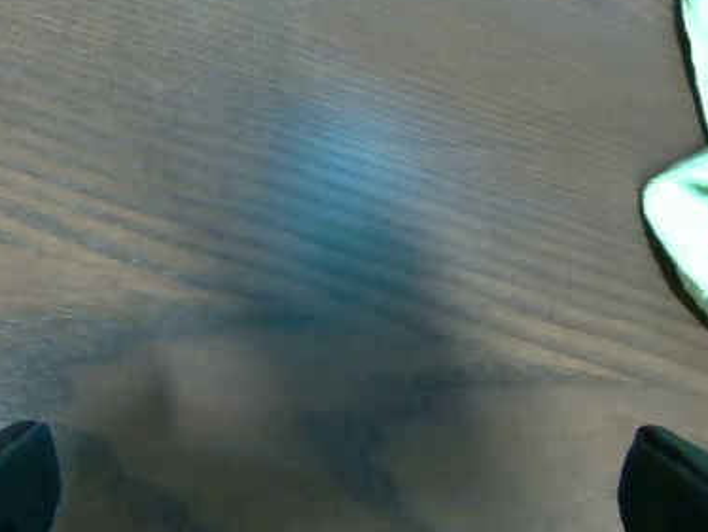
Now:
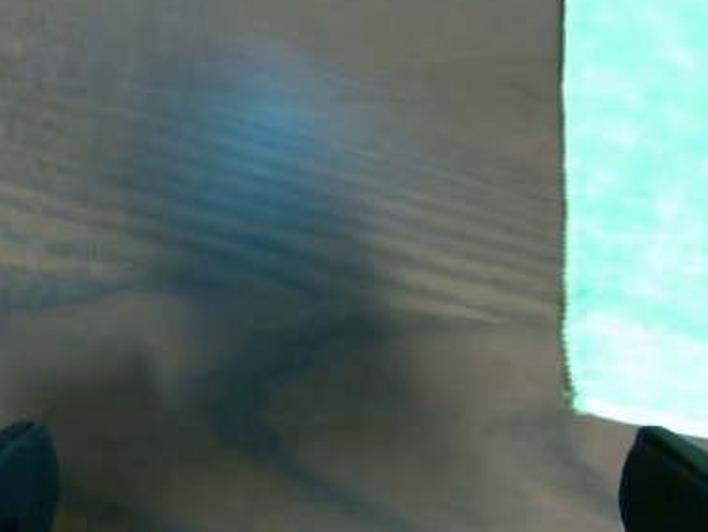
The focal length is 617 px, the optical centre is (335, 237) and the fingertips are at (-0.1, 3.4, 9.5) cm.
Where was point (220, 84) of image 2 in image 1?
[344, 124]
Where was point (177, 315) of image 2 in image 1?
[294, 351]
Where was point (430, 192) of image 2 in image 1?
[550, 239]
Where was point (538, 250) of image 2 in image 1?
[662, 306]
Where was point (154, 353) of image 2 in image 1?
[273, 388]
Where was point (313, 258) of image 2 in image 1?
[431, 301]
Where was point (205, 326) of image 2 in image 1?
[321, 364]
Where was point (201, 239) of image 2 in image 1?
[321, 277]
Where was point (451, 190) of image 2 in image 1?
[571, 238]
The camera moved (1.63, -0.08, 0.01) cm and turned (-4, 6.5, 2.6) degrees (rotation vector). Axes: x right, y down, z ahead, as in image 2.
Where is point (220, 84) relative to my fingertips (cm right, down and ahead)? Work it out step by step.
In image 1: (344, 124)
Lens distortion: small
With the camera's turn undone = (344, 124) rotated by (4, -6.5, -2.6) degrees = (267, 79)
Shift in x = 267 - 220 = 47 px
Pixels from centre = 267 - 335 = -68 px
Depth = (focal length · move right - pixels from centre · move ahead) / shift = (617 · 1.63 - (-68) · 0.01) / 47 = (1005.71 - (-0.68)) / 47 = 1006.39 / 47 = 21.4 cm
Right of the camera = (x - centre x) · depth / focal length = (220 - 335) · 21.4 / 617 = -4.0 cm
Down from the camera = (y - centre y) · depth / focal length = (84 - 237) · 21.4 / 617 = -5.3 cm
From the fingertips = (right, down, depth) - fingertips = (-4.0, -5.3, 21.4) - (-0.1, 3.4, 9.5) = (-3.9, -8.7, 11.9) cm
Between the fingers? no
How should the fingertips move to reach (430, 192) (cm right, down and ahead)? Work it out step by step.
In image 1: (550, 239)
Lens distortion: small
With the camera's turn undone = (550, 239) rotated by (4, -6.5, -2.6) degrees = (474, 189)
Shift in x = 474 - 430 = 44 px
Pixels from centre = 474 - 335 = 139 px
Depth = (focal length · move right - pixels from centre · move ahead) / shift = (617 · 1.63 - 139 · 0.01) / 44 = (1005.71 - 1.39) / 44 = 1004.32 / 44 = 22.8 cm
Right of the camera = (x - centre x) · depth / focal length = (430 - 335) · 22.8 / 617 = 3.5 cm
Down from the camera = (y - centre y) · depth / focal length = (192 - 237) · 22.8 / 617 = -1.7 cm
From the fingertips = (right, down, depth) - fingertips = (3.5, -1.7, 22.8) - (-0.1, 3.4, 9.5) = (3.6, -5.1, 13.3) cm
Between the fingers? no
